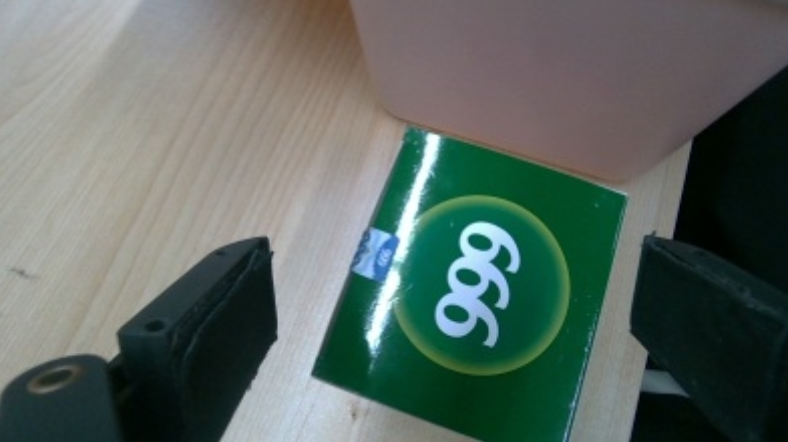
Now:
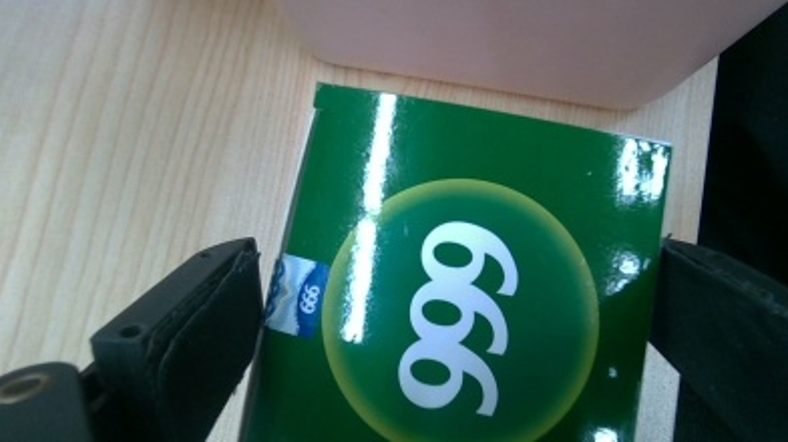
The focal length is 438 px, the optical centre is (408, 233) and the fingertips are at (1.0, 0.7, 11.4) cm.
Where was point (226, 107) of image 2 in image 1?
[313, 138]
